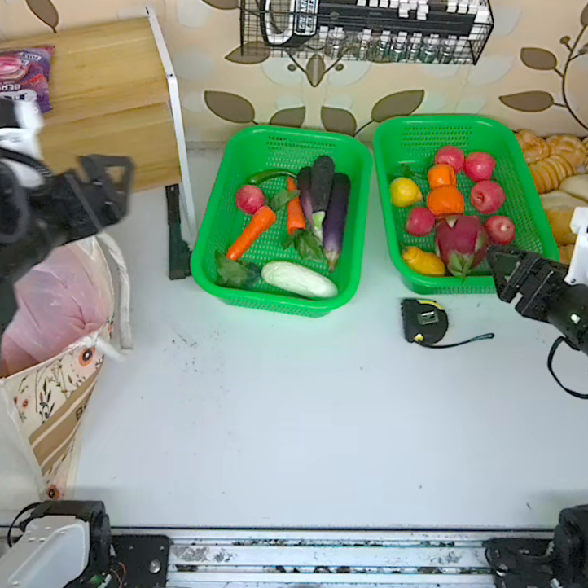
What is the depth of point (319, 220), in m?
1.049
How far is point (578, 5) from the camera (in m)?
1.017
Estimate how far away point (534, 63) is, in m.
1.112
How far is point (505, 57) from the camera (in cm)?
108.5
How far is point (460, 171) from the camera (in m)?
1.123
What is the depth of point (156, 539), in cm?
77.1
